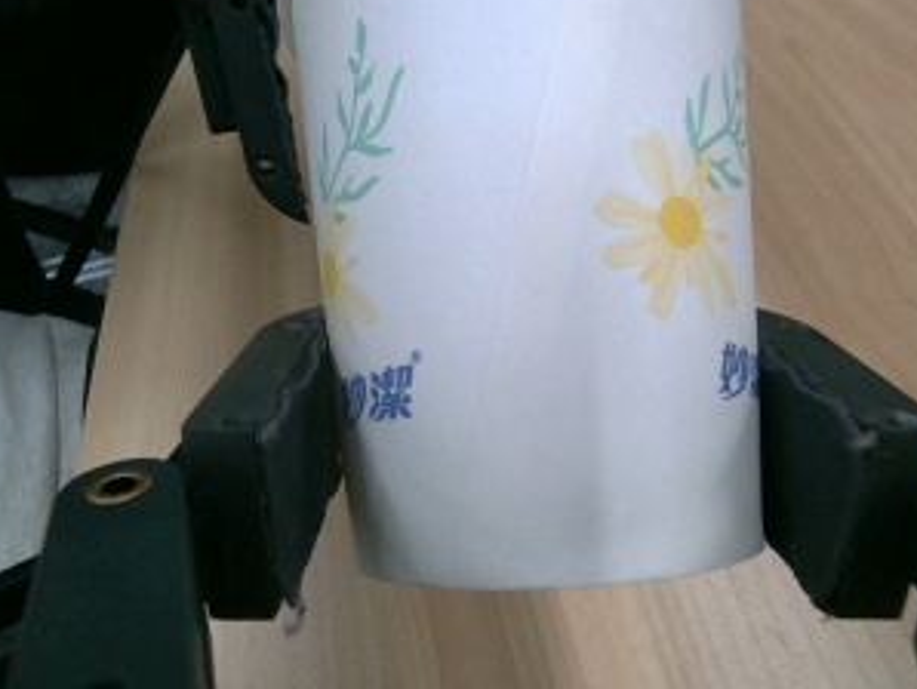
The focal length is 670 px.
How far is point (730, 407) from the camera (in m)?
0.078
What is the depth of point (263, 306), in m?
0.275
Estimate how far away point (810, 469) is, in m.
0.076
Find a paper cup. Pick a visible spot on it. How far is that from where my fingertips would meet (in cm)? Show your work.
Where the fingertips would meet: pixel (528, 358), depth ≈ 11.2 cm
Paper cup: pixel (518, 78), depth ≈ 7.0 cm
Ahead = object depth − fingertip depth = 7.0 − 11.2 = -4.2 cm
Right of the fingertips ≈ -0.4 cm
Down from the fingertips ≈ -3.2 cm
Total distance = √(ahead² + right² + down²) = √((-4.2)² + (-0.4)² + (-3.2)²) = 5.3 cm
